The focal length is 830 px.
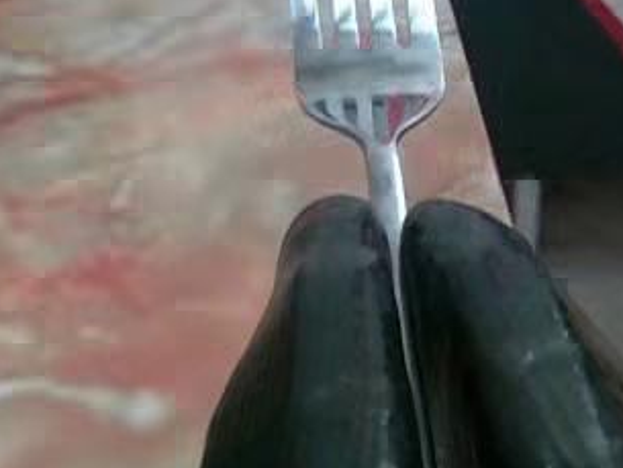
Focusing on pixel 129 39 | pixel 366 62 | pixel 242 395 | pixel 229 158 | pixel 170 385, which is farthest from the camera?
pixel 129 39

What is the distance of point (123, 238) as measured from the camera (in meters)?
0.348

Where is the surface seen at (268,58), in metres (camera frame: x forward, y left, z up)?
(0.513, 0.027, 0.110)

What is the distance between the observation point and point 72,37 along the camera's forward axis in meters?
0.587

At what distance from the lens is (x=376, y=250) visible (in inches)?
3.29

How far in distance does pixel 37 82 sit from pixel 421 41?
431mm

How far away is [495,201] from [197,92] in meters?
0.209

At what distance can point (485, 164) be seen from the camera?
1.197 ft

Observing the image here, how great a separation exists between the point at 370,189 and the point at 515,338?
0.172ft

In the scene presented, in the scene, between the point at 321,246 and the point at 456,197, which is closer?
the point at 321,246

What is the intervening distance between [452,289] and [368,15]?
0.253 ft

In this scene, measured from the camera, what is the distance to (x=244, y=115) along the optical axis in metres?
0.441

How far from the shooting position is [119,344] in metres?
0.289

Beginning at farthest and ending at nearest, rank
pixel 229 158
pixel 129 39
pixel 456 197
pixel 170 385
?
pixel 129 39, pixel 229 158, pixel 456 197, pixel 170 385

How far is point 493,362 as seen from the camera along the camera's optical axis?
0.067 metres

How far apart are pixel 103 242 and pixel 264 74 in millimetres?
184

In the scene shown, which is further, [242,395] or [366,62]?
[366,62]

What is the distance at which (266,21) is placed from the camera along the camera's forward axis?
0.571 meters

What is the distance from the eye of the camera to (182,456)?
0.805 feet

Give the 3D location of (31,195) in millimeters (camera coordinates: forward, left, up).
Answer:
(388, 132, 18)

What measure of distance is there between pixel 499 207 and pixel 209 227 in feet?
0.393

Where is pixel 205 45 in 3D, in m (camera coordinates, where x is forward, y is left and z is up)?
(0.543, 0.070, 0.125)

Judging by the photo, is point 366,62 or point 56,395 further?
point 56,395
